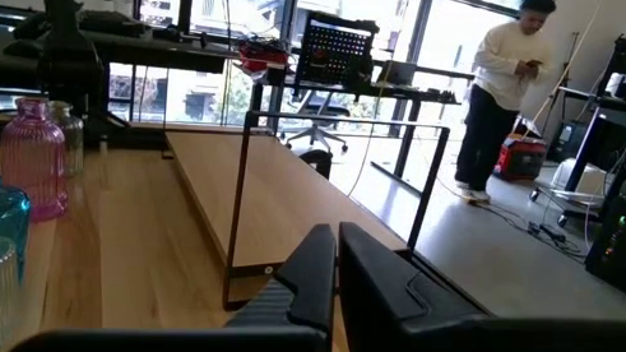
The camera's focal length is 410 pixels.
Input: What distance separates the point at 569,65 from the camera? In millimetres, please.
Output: Looks like 4913 millimetres.
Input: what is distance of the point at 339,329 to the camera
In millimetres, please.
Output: Somewhere near 373 millimetres.
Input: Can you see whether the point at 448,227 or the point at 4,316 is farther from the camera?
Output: The point at 448,227 sits farther back.
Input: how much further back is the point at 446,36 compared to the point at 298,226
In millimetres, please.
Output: Around 4065 millimetres deeper.
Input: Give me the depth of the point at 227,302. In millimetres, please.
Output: I'd say 372 millimetres.
